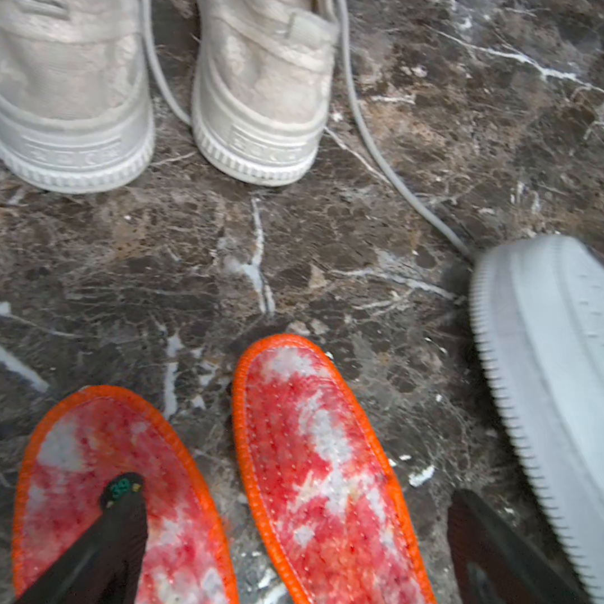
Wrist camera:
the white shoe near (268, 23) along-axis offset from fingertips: 14 cm
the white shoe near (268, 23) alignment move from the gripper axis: 1 cm left, then 11 cm up
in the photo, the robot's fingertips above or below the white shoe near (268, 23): below
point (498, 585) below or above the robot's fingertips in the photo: below
